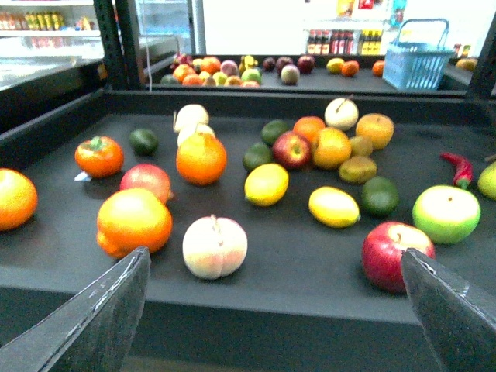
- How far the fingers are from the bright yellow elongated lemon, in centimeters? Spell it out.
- Forty centimetres.
